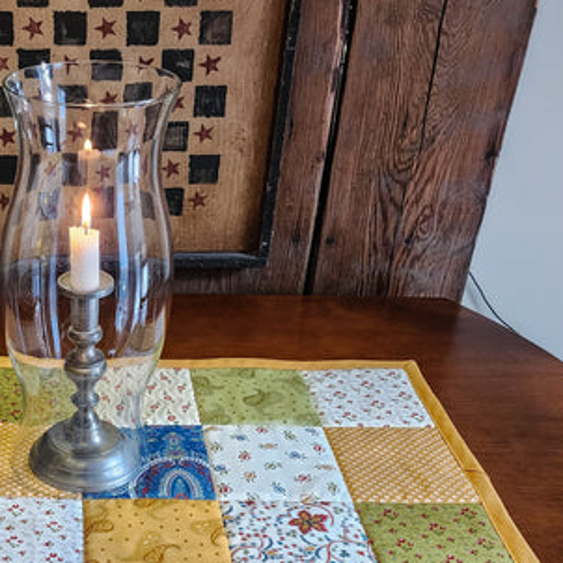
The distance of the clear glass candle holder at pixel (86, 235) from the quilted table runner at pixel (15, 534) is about 25 centimeters.
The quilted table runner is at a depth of 110 centimeters.
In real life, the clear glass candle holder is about 36 centimeters long.
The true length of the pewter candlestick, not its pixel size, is 19 centimeters.
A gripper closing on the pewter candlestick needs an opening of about 8 centimeters.
